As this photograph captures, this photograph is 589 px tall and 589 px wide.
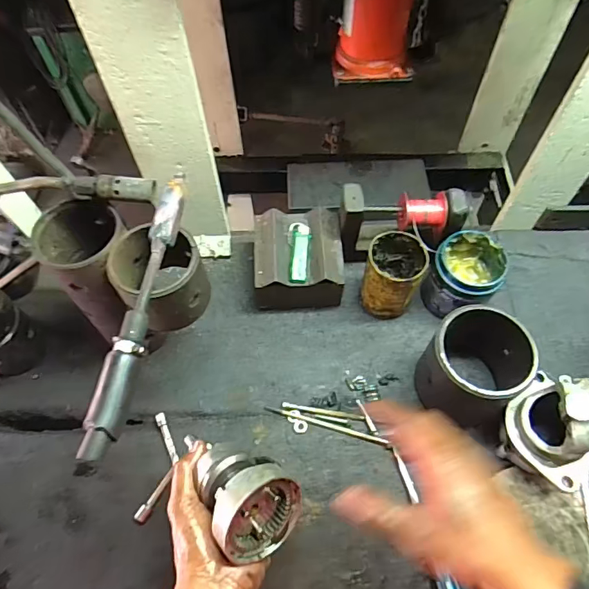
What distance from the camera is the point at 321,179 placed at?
1.020m

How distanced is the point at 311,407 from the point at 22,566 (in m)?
0.387

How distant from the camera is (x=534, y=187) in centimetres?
83.6

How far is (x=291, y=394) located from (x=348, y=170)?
1.990ft

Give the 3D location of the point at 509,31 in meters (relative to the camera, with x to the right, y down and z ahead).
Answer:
(0.409, -0.501, 0.881)

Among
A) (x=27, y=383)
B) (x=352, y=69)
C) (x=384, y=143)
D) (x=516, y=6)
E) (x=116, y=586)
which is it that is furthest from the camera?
(x=384, y=143)

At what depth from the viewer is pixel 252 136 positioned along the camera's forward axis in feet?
6.648

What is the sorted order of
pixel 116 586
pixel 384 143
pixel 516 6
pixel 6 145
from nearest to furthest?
pixel 116 586 < pixel 516 6 < pixel 6 145 < pixel 384 143

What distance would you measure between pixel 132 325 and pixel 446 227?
0.411m

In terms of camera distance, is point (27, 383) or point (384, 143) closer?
point (27, 383)

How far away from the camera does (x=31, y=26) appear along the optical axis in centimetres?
166.0

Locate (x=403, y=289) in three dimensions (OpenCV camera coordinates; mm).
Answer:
(141, -6, 599)

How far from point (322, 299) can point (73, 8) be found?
48.1 cm

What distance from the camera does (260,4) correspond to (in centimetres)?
196.5

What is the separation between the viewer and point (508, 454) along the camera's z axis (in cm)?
56.3

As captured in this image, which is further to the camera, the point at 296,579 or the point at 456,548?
the point at 296,579

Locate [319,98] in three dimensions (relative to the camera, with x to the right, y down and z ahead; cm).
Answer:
(12.1, -93.2, 220.5)

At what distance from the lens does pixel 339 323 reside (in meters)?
0.672

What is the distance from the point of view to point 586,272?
720 mm

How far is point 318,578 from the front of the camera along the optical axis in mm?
526

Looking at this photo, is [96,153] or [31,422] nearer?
[31,422]

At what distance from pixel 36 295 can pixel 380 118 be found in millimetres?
1920

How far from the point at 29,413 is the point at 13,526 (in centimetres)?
14.7
